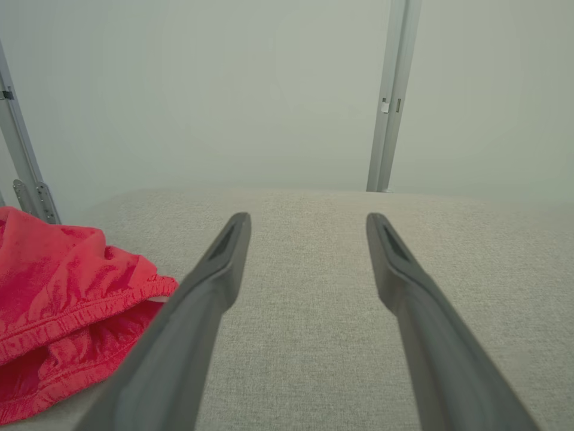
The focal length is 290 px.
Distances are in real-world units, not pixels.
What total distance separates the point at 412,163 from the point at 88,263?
80.8 cm

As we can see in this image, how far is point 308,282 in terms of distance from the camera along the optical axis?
309 mm

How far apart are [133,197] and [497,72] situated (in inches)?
35.31

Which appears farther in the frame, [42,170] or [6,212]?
[42,170]

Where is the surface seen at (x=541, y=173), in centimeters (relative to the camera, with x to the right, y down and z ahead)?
(75.5, -12.5, 81.3)

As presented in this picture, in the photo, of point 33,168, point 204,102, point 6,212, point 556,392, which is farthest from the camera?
point 33,168

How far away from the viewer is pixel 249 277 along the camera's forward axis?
316 millimetres

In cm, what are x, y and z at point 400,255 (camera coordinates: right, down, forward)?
(3.4, 1.2, 8.6)

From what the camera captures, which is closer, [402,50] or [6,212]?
[6,212]

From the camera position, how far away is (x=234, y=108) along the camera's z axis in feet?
2.542

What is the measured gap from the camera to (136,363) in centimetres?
5.8

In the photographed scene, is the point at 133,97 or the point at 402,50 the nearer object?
the point at 402,50

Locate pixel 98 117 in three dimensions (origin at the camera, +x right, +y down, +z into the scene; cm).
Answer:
(-51.9, -27.1, 80.4)

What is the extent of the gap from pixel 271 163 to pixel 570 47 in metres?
0.828

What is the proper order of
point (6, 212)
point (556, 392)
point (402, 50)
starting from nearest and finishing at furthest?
point (556, 392), point (6, 212), point (402, 50)

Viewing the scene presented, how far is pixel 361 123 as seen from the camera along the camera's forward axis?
77.5 centimetres

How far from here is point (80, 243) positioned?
0.280 meters

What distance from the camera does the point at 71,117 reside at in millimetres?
809

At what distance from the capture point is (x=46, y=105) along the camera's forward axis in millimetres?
797

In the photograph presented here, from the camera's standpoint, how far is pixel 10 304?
0.216m

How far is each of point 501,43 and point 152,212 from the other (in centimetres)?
88.1

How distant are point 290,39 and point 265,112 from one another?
0.609ft

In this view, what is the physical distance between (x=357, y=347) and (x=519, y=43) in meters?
0.862
